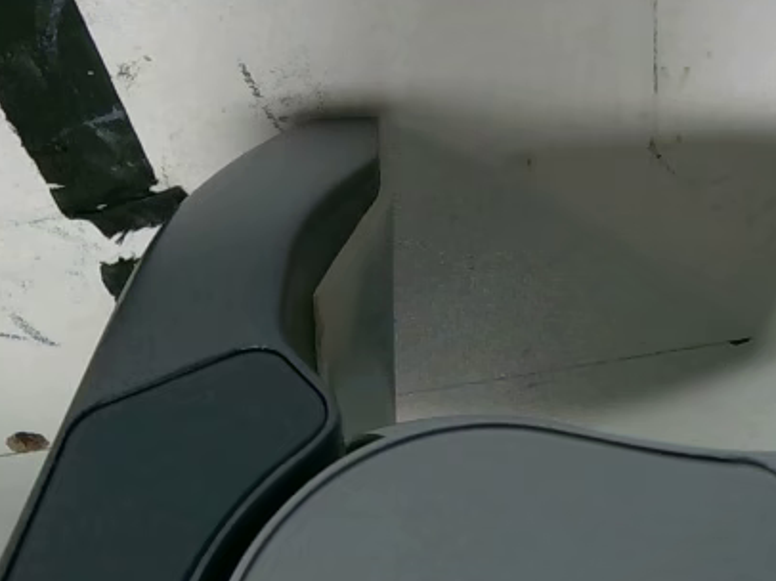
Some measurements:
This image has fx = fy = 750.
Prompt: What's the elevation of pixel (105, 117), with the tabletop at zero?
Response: Its height is 0.0 in.

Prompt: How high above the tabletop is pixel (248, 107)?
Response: It's 0.0 in up.

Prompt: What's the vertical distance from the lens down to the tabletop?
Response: The camera is at 4.3 in.

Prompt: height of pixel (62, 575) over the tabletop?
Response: Its height is 3.2 in.

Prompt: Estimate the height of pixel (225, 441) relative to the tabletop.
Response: Its height is 2.7 in.

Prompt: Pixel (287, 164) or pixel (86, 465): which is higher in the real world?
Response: It's pixel (86, 465).

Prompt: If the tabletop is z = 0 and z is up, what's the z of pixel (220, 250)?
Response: Its height is 1.7 in.

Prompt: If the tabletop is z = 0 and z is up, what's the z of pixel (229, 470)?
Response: Its height is 2.9 in.

